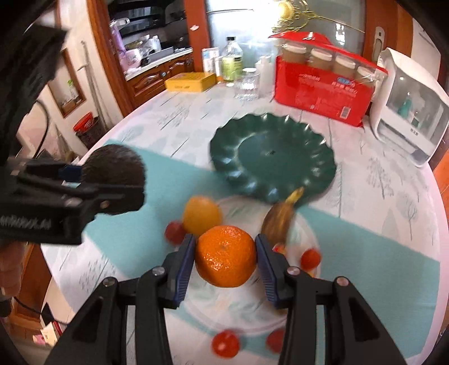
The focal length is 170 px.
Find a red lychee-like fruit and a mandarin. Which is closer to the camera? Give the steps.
Red lychee-like fruit: at (174, 232), depth ~ 21.2 cm
Mandarin: at (226, 257), depth ~ 10.0 cm
Depths: 10.0 < 21.2
Closer to the camera: mandarin
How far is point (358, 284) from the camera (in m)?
0.166
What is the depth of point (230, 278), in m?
0.097
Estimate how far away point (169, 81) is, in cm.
54.3
